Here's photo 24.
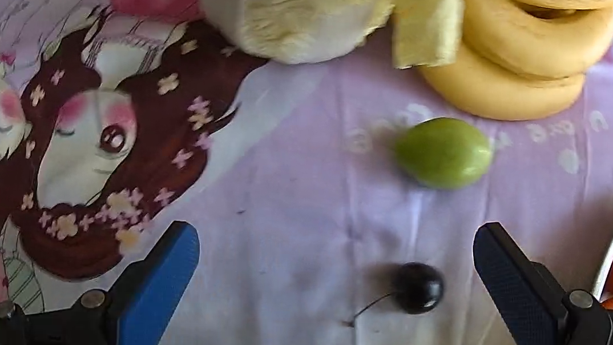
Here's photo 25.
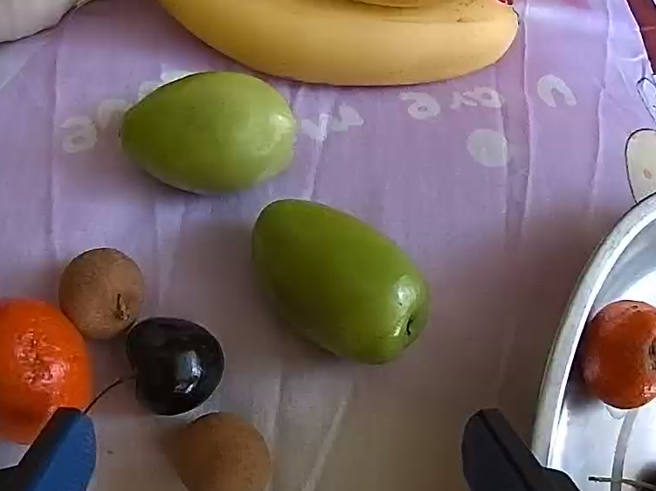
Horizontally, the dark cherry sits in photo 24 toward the right.
